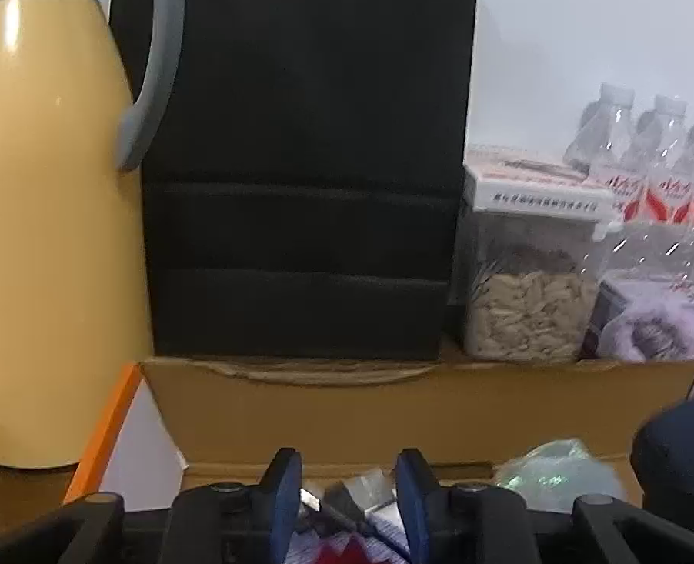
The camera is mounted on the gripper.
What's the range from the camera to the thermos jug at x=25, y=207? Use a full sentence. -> Relative to the camera, the thermos jug at x=25, y=207 sits at a depth of 24.2cm.
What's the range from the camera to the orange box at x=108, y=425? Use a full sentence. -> Relative to the camera, the orange box at x=108, y=425 sits at a depth of 21.5cm.
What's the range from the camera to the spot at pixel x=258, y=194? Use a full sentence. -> Relative to the camera, the spot at pixel x=258, y=194 sits at a depth of 40.0cm.
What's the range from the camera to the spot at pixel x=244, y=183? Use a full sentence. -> Relative to the camera, the spot at pixel x=244, y=183 sits at a depth of 40.0cm.
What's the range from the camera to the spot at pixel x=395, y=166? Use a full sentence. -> Relative to the camera, the spot at pixel x=395, y=166 sits at a depth of 39.2cm.
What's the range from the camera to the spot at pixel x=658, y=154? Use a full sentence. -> Relative to the camera, the spot at pixel x=658, y=154 sits at a depth of 48.3cm.
